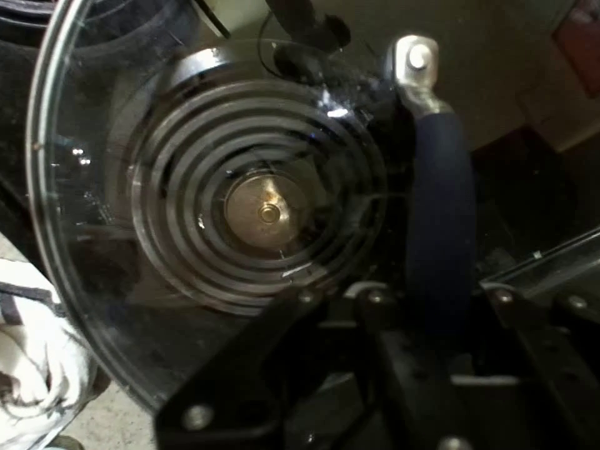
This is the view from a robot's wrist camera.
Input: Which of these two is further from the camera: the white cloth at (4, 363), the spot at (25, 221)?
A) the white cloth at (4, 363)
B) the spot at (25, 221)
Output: A
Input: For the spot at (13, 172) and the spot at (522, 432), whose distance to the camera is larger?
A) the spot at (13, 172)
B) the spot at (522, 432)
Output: A
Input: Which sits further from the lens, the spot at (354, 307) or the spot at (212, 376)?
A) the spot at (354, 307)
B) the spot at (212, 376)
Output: A
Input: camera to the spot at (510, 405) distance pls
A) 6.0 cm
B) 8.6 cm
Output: B
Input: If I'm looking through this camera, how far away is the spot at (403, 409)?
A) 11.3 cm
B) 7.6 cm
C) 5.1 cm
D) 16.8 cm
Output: B
